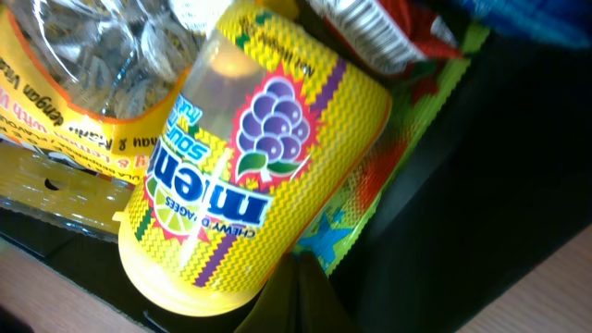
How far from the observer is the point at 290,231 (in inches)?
3.29

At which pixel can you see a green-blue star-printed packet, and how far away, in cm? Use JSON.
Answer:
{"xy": [371, 179], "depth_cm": 10.1}

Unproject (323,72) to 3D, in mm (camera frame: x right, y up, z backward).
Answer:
(7, 21, -69)

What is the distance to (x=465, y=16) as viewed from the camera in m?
0.090

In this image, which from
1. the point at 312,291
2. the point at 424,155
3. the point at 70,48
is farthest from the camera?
the point at 424,155

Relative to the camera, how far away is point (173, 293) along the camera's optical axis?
0.276ft

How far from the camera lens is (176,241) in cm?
8.0

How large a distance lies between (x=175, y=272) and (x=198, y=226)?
1.6cm

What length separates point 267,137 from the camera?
7.2cm

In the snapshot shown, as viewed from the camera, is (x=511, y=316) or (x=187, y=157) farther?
(x=511, y=316)

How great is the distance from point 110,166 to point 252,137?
56 mm

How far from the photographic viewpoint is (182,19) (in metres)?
0.093

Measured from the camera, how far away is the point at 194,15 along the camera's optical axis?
92mm

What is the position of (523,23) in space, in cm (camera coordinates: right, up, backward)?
(6.4, 3.9, -8.3)

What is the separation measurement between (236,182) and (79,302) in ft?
0.824

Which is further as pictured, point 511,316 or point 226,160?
point 511,316

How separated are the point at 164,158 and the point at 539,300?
19.4 centimetres

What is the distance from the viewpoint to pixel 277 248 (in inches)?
3.32
